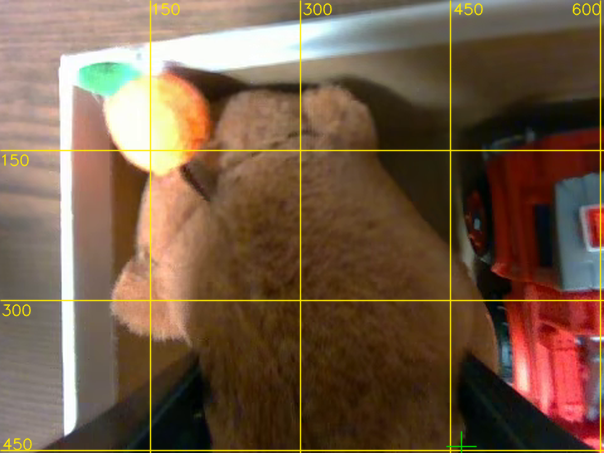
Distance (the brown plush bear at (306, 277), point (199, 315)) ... 22 mm
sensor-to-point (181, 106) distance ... 92 mm
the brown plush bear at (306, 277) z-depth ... 80 mm
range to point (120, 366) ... 101 mm
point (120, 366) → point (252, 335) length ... 45 mm
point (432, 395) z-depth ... 75 mm
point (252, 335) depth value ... 77 mm
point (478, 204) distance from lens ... 140 mm
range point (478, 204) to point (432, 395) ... 86 mm
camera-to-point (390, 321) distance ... 77 mm
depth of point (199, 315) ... 82 mm
